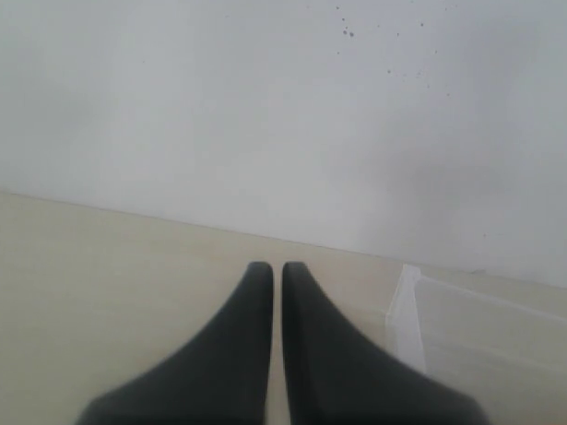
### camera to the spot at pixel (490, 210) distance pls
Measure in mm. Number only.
540

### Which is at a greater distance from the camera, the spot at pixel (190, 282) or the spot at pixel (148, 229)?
spot at pixel (148, 229)

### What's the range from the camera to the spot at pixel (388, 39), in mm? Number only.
469

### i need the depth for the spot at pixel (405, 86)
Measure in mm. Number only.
488

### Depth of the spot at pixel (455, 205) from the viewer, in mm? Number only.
544

